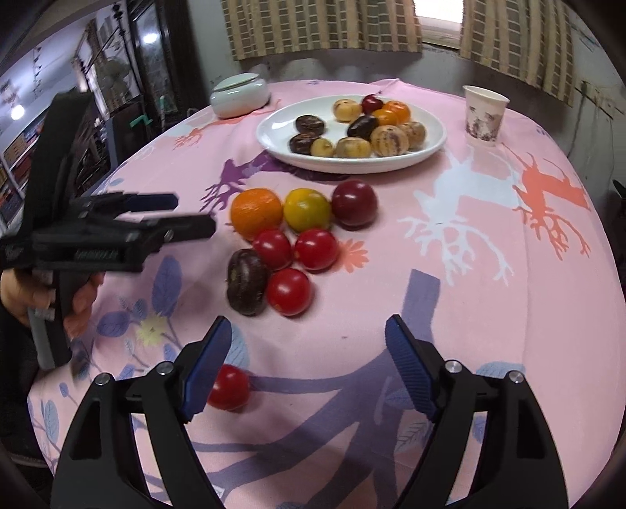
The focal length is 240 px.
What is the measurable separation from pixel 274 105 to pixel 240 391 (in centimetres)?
52.8

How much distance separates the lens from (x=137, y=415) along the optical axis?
11.4 centimetres

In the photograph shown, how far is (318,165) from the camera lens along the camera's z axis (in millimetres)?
222

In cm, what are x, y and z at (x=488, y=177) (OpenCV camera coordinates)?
(20.9, -9.1, 21.4)

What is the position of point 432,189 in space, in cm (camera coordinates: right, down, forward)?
(12.5, -6.8, 21.8)

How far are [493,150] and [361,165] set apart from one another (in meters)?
0.235

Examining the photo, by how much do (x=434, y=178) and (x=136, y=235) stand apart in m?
0.267

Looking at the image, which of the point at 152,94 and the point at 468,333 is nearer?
the point at 468,333

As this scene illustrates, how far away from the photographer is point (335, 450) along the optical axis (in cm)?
10.1

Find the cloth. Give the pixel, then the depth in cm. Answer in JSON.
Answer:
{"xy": [488, 313], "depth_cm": 12.9}

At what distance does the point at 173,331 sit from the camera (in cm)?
16.0

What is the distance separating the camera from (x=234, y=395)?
0.369 feet

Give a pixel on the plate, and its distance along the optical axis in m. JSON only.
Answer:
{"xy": [359, 162], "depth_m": 0.205}

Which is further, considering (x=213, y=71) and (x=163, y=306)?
(x=213, y=71)

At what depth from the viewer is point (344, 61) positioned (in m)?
0.797

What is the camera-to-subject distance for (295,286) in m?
0.148

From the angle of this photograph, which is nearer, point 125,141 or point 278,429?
point 278,429

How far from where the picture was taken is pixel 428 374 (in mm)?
69

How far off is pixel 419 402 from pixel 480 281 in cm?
12.0
